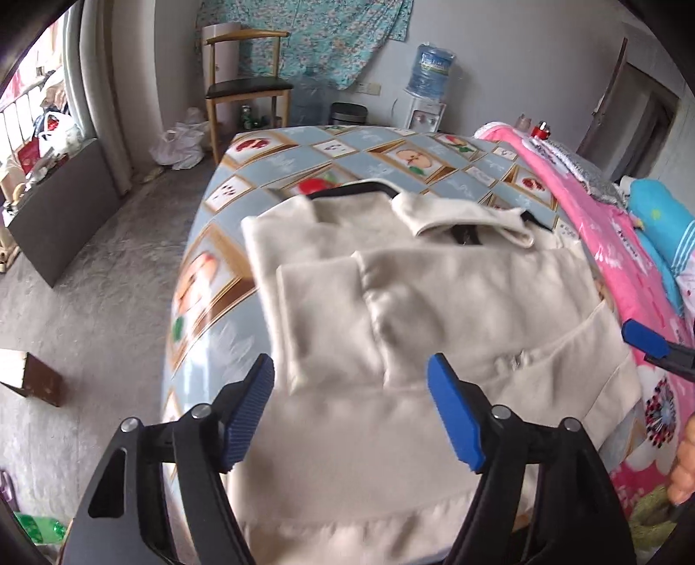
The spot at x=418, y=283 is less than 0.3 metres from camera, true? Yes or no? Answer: yes
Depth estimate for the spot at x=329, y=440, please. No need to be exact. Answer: 0.15 metres
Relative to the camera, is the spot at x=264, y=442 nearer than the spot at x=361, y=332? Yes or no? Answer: yes
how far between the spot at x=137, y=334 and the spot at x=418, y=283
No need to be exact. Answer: 0.80 metres
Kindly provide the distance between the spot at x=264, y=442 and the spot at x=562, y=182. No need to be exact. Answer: 0.80 metres
